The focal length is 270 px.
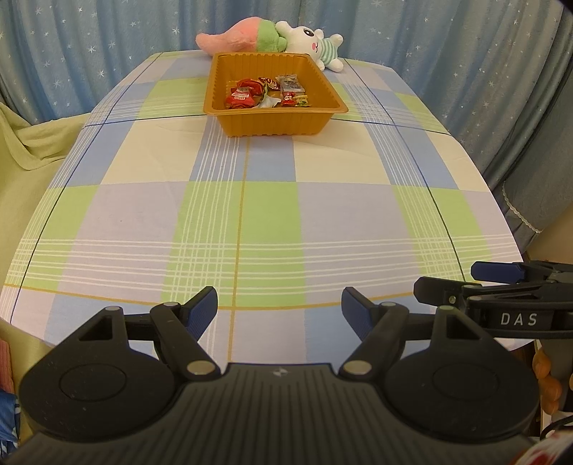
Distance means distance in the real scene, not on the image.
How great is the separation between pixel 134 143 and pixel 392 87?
0.643 m

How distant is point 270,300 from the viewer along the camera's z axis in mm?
264

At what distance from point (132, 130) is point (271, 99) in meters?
0.268

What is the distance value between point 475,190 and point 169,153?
0.537 metres

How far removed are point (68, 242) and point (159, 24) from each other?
30.82 inches

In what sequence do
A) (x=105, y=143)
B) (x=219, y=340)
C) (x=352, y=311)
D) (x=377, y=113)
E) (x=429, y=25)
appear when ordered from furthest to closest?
(x=429, y=25) > (x=377, y=113) > (x=105, y=143) > (x=219, y=340) > (x=352, y=311)

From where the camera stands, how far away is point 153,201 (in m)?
0.326

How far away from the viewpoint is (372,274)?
29.0 centimetres

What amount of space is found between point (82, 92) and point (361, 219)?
3.892 ft

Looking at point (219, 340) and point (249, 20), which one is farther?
point (249, 20)

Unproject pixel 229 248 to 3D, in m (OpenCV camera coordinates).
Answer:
(-0.057, 0.024, 0.296)

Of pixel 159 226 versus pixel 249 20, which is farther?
pixel 249 20

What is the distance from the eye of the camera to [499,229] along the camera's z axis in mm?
347

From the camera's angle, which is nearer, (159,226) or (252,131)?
(159,226)

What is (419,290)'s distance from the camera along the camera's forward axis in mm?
172

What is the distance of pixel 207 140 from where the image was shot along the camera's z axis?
40.6 cm

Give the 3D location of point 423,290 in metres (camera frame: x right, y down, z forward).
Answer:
(0.103, 0.046, 0.168)

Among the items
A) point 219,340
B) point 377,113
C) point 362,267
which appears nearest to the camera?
point 219,340

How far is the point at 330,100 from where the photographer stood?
0.405 meters

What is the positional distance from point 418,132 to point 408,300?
0.378 m

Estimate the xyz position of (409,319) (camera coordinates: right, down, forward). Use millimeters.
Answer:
(49, 35, 88)

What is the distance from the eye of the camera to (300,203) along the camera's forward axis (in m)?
0.342

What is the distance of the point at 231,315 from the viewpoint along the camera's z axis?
0.826ft
